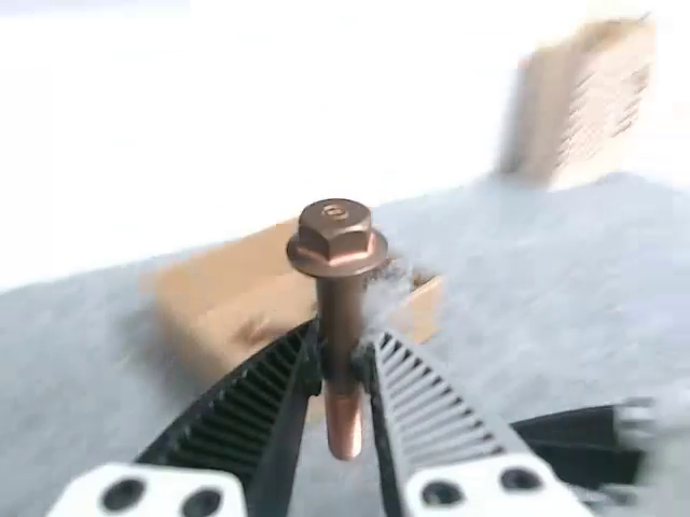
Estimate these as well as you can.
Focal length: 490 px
The camera is separated from the copper bolt at pixel 336,312 by 109 millimeters.
The camera sees pixel 74,250 at a depth of 434 millimeters.
Pixel 625,296 lies at a distance from pixel 654,293 of about 27 millimeters.
The estimated depth of pixel 654,293 from the camera is 414 millimeters.
The distance between the lens and pixel 496,138 is 614 millimeters.
The range from the camera to pixel 35,51 is 354 millimeters.
Along the camera's viewing axis, pixel 41,329 is 374 millimeters out.
